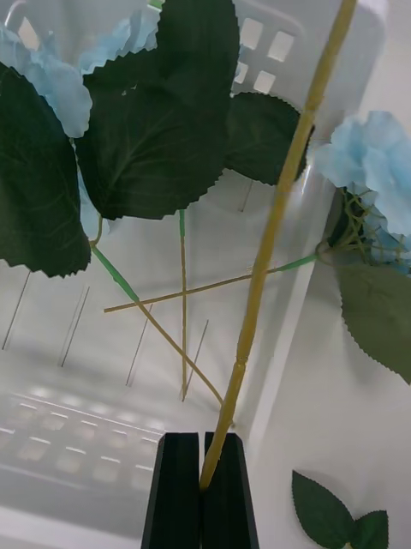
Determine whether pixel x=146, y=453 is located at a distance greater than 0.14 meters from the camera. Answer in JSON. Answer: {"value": true}
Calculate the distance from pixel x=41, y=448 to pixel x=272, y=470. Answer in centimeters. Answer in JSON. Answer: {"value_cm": 20.3}
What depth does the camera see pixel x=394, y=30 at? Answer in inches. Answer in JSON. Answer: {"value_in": 13.6}
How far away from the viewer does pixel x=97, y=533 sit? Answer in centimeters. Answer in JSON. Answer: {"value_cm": 17.6}
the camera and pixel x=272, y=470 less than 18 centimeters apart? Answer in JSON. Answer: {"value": false}
